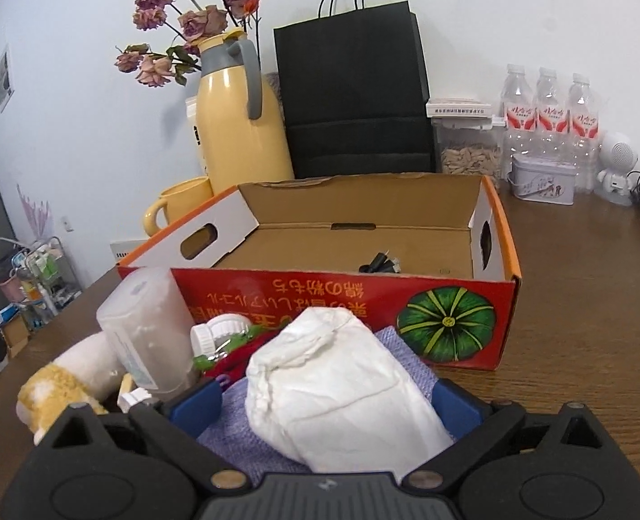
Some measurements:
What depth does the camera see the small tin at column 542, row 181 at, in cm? 42.2
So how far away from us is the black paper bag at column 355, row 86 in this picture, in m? 0.502
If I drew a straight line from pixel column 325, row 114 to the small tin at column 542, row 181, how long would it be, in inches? 14.7
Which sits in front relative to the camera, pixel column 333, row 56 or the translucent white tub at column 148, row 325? translucent white tub at column 148, row 325
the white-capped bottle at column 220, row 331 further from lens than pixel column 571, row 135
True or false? False.
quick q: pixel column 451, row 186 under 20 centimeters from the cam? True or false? False.
